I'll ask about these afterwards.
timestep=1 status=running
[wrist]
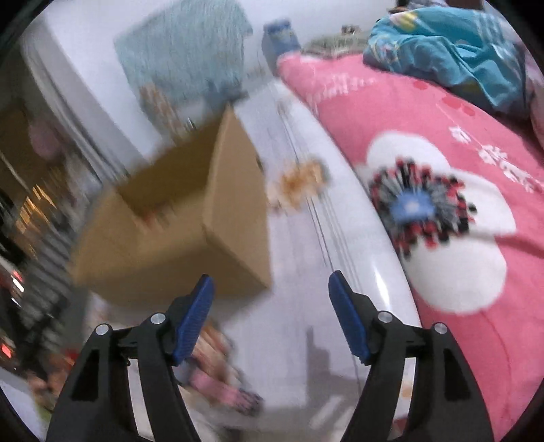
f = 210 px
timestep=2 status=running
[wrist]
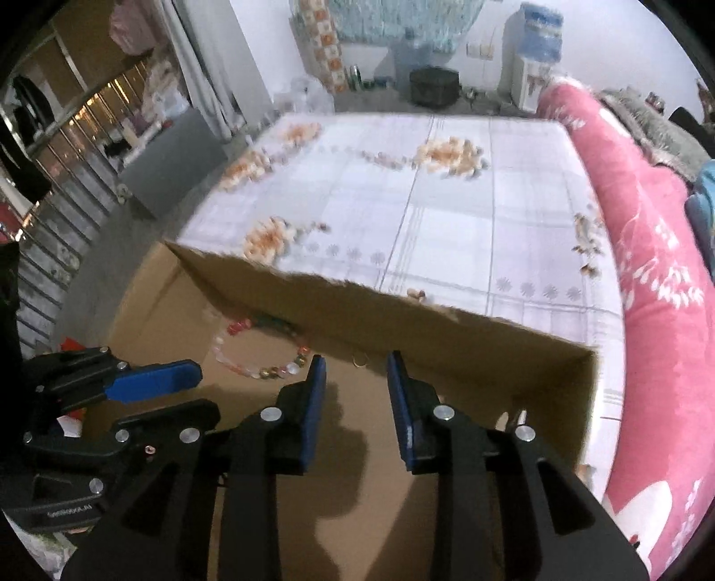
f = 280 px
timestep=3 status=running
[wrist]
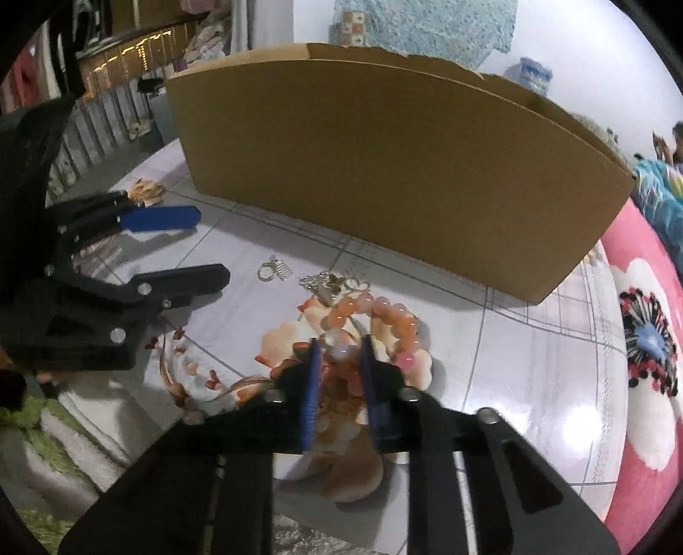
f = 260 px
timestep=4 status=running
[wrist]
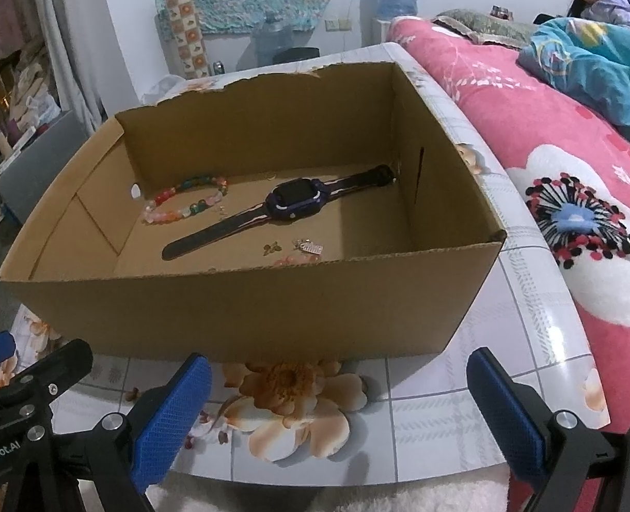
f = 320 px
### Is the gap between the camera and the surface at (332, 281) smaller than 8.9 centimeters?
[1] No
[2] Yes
1

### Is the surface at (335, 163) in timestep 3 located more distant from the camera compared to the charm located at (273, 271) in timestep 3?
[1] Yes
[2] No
2

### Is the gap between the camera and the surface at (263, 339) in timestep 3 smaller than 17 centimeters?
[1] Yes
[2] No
1

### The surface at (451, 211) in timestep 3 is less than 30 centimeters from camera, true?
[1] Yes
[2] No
1

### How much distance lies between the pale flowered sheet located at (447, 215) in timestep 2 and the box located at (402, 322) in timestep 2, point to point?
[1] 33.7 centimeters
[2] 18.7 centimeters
2

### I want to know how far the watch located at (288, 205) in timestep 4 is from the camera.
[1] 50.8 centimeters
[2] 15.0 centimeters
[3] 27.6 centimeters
3

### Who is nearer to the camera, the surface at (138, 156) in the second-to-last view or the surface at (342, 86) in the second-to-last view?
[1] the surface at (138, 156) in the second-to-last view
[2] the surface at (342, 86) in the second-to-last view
2

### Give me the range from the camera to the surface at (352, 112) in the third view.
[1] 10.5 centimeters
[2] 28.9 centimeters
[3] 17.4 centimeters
1

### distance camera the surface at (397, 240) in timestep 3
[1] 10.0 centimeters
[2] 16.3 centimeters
2

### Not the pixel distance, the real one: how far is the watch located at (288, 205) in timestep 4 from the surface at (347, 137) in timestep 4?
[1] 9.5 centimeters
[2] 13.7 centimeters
1

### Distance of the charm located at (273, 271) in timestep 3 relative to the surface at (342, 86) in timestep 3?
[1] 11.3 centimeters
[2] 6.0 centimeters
1

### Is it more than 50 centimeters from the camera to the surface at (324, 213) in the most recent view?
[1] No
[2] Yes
1

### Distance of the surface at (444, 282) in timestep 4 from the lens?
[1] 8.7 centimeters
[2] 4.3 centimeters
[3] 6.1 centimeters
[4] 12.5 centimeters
4

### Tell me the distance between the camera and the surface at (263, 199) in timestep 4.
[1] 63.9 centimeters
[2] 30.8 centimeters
2

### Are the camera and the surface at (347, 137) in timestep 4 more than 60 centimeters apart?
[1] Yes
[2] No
2

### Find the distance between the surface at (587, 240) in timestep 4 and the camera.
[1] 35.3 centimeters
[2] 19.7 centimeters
2

